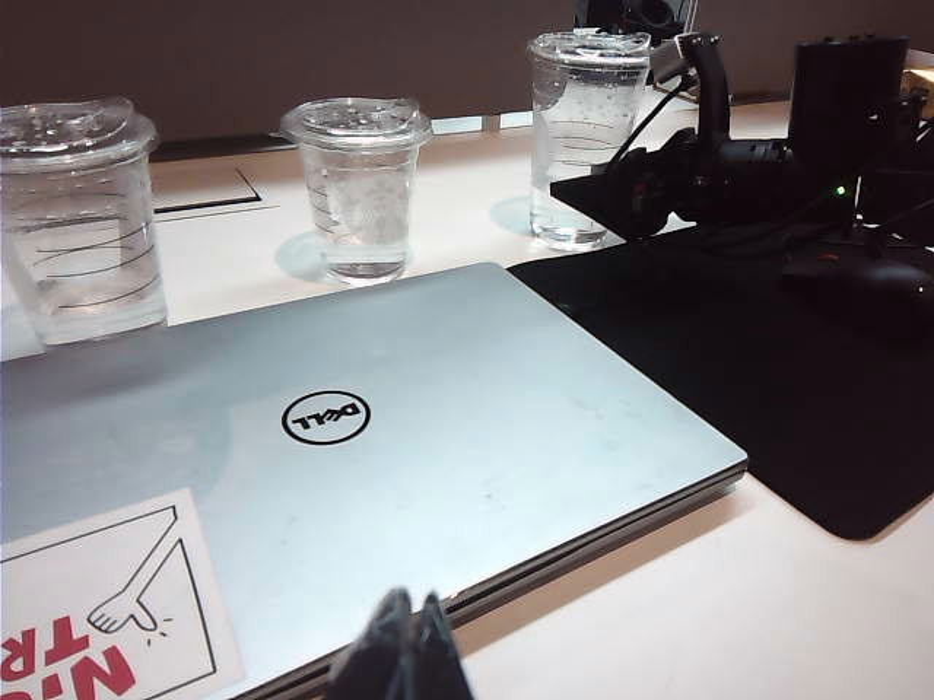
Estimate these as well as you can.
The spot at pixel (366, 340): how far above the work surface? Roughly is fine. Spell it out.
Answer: Two centimetres.
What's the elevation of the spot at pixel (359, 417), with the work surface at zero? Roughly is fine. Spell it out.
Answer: Two centimetres.
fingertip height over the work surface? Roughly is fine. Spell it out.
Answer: Fourteen centimetres.
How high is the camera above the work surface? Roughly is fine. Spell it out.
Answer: Twenty-two centimetres.
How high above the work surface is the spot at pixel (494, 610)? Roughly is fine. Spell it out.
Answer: Zero centimetres.
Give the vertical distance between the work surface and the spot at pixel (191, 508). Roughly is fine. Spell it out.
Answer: Two centimetres.
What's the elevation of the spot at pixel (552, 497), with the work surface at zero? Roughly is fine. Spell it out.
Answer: Two centimetres.
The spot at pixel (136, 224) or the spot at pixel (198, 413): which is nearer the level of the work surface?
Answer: The spot at pixel (198, 413).
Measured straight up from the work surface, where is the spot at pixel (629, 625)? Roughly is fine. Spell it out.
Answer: Zero centimetres.
